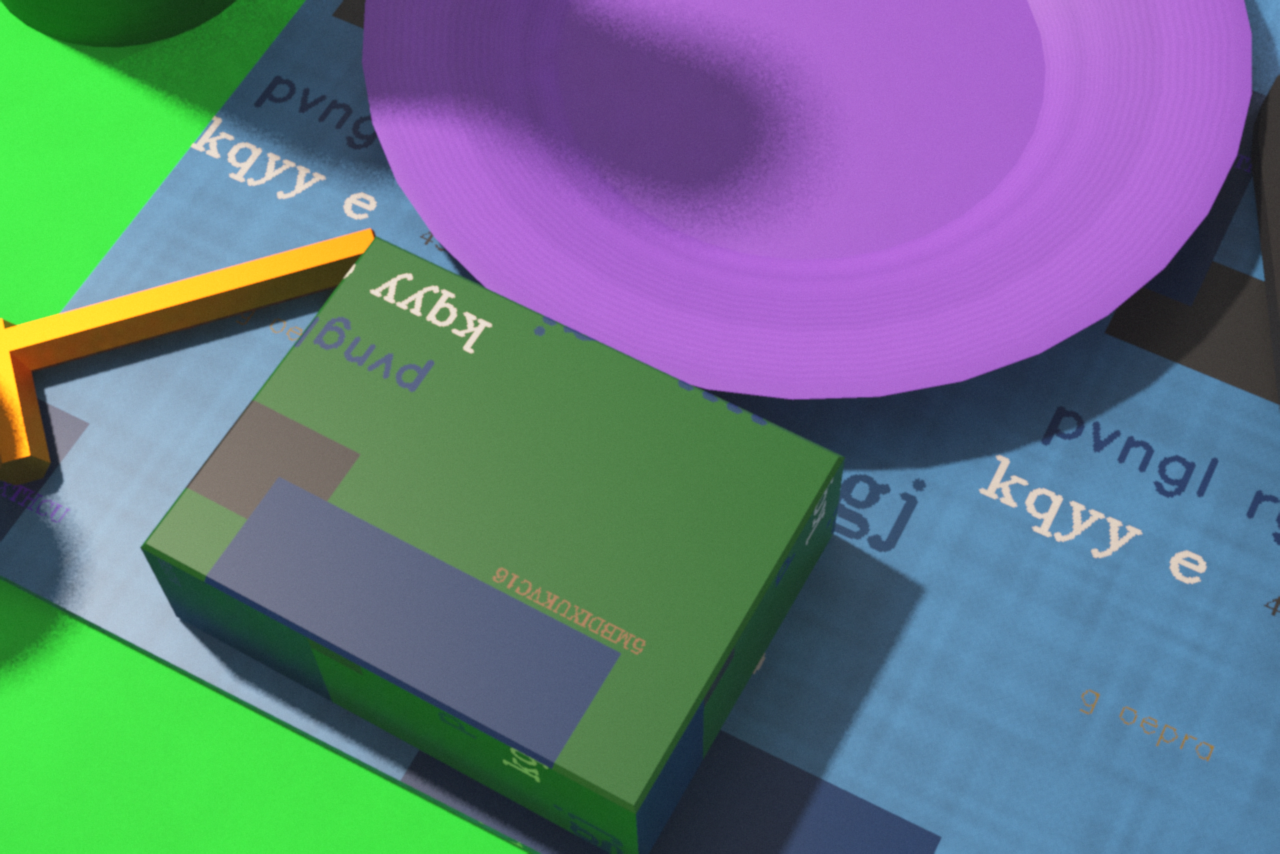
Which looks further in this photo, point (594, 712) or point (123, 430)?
point (123, 430)

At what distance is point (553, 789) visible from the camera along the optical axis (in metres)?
0.31

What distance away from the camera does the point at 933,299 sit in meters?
0.36

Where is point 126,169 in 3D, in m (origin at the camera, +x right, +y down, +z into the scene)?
(-0.099, -0.049, 0.393)

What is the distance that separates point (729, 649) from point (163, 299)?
0.13 metres

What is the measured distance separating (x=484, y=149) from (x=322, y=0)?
0.196 feet

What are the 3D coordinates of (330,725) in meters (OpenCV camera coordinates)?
(-0.050, 0.049, 0.333)

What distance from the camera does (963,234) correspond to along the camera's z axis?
0.37 meters

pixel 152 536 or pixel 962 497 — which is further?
pixel 962 497

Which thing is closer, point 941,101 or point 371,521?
point 371,521

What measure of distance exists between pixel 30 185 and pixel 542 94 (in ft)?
0.33

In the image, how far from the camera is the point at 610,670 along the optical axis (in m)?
0.31

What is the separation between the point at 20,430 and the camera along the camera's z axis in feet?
1.16

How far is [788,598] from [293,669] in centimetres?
8.1

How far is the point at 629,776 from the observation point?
0.30 m

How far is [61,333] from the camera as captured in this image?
0.36 meters

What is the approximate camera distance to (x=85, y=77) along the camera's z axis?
40.4 centimetres
